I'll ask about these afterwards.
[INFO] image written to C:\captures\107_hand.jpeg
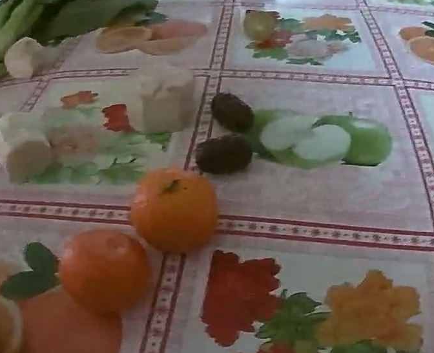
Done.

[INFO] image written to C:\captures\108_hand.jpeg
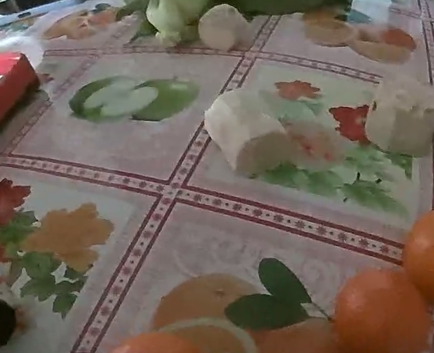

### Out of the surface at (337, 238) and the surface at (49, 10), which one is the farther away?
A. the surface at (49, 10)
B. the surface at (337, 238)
A

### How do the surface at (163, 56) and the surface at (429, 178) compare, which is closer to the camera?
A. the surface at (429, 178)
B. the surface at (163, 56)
A

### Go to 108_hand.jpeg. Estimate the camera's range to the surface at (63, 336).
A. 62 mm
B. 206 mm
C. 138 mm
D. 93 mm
C

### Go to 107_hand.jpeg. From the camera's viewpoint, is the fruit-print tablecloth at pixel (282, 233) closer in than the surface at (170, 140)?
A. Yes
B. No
A

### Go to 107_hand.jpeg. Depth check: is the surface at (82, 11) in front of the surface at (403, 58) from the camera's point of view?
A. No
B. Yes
A

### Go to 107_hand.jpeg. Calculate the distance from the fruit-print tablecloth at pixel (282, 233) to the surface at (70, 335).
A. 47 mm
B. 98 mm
B

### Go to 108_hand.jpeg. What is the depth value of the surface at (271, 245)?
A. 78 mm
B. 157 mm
B

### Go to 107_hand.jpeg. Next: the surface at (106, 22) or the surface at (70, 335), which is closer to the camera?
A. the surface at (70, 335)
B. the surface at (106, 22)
A

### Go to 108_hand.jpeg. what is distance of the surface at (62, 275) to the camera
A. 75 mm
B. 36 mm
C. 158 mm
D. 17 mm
C

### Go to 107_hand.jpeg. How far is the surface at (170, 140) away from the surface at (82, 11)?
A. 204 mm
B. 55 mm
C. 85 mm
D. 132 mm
A

